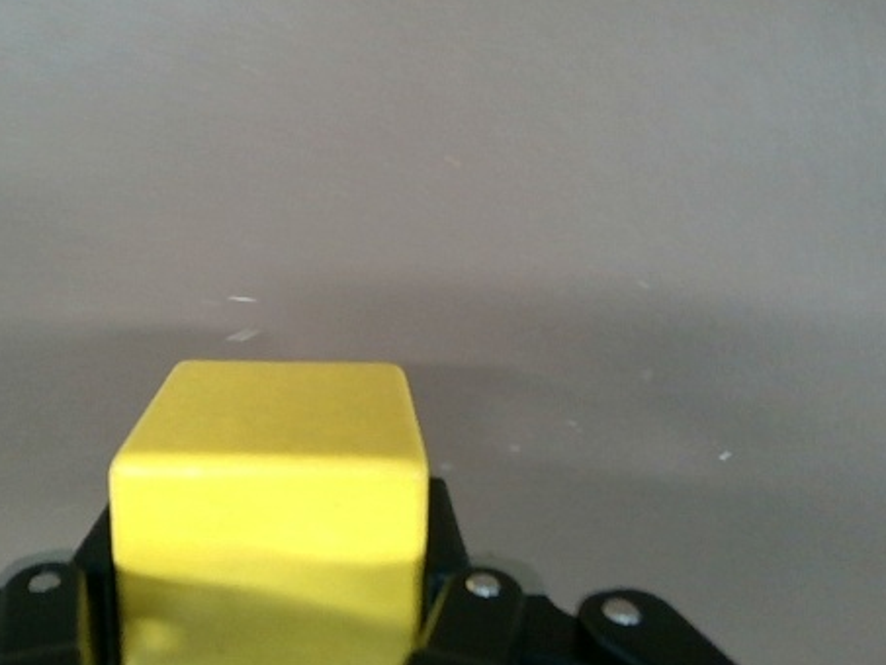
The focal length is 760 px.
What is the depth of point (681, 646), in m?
0.099
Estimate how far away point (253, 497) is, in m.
0.116
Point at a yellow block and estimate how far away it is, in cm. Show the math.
Pixel: (266, 484)
Edges: (114, 535), (425, 535)
Span in the image = 425 - 114 = 311 px
Actual span: about 4.8 cm
Depth = focal length * actual span / span in the image = 760 * 4.8 / 311 = 11.7 cm
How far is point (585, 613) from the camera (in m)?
0.110
